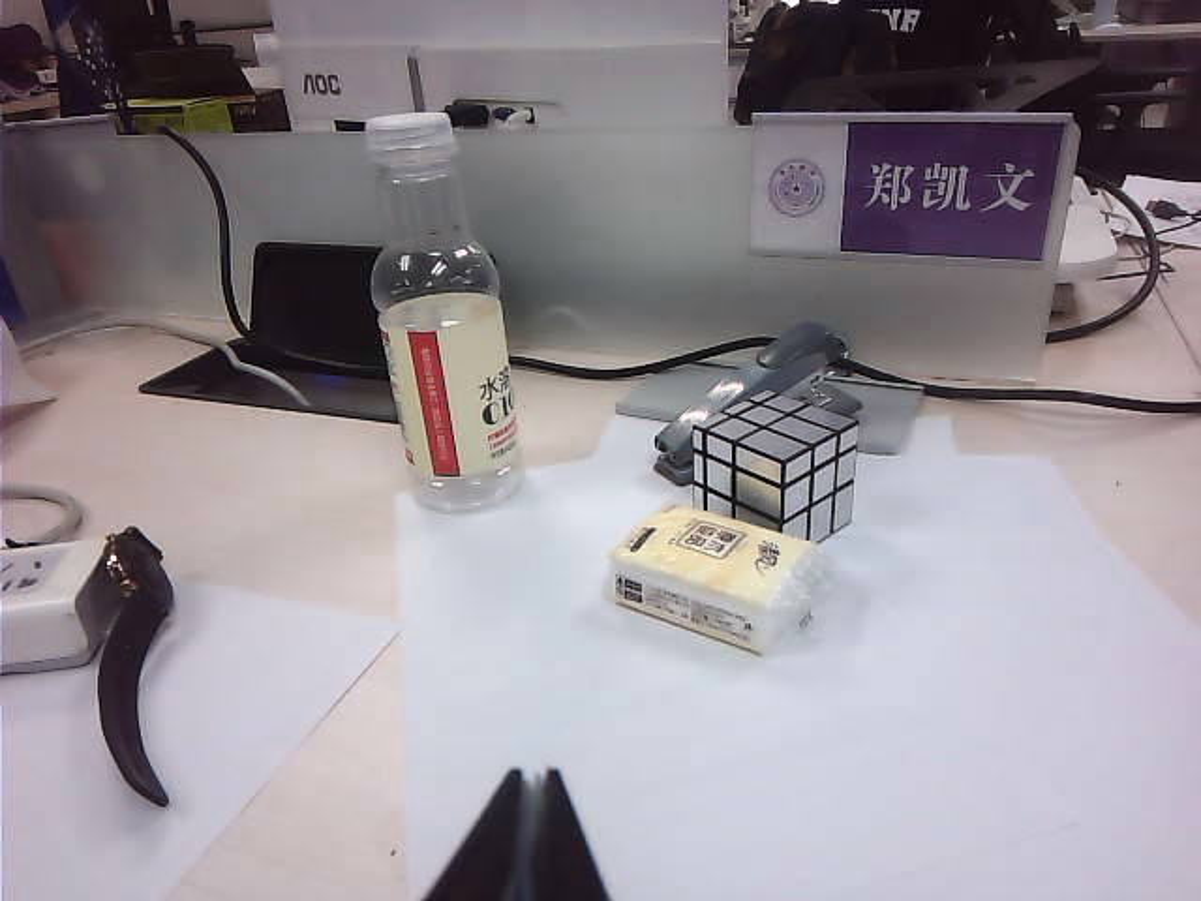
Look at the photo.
- What is the longest dimension of the small cream packet at pixel <717, 577>?
- around 8.6 centimeters
- Quick check: width of the small cream packet at pixel <717, 577>?
- around 5.4 centimeters
- please estimate depth for the small cream packet at pixel <717, 577>
- around 35.6 centimeters
- I'd like the distance from the camera to the power strip at pixel <38, 601>.
- around 36.3 centimeters
